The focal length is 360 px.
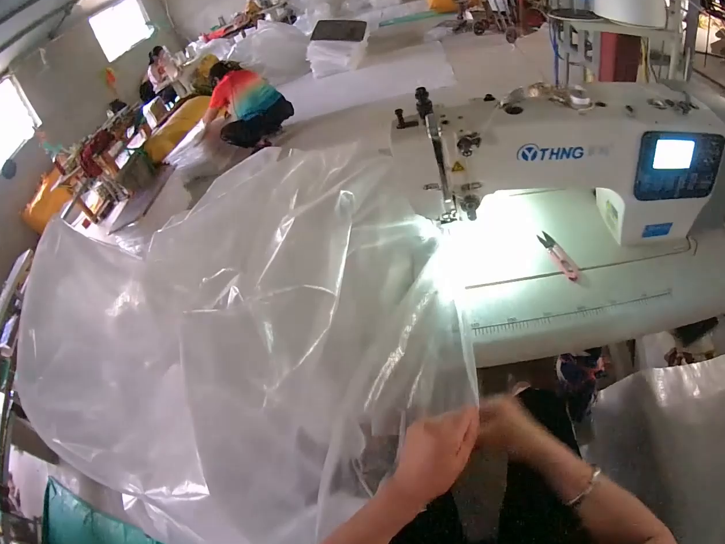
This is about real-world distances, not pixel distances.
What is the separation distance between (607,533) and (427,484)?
0.236 meters

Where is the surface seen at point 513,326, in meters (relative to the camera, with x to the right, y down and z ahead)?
(0.194, 0.071, 0.428)

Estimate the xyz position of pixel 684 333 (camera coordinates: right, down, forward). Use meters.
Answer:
(0.909, 0.184, 0.688)

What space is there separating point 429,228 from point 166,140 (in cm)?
279.7

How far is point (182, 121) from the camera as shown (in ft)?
8.100

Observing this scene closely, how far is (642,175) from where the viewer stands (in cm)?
31.5

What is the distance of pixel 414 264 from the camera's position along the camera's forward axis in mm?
528

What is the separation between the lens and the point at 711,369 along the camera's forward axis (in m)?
0.475

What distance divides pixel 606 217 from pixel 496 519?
0.462 m

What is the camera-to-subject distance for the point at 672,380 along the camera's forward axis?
0.507m

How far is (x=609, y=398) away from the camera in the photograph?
60.3 cm

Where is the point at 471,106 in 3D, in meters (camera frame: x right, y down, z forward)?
(0.128, -0.205, 0.386)

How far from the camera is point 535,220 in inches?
20.04

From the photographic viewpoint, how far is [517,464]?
1.098 ft

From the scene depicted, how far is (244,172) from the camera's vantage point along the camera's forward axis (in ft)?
2.183

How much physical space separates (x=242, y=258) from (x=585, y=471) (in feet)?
1.891

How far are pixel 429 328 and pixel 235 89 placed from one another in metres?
2.357

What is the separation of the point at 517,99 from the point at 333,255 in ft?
1.009
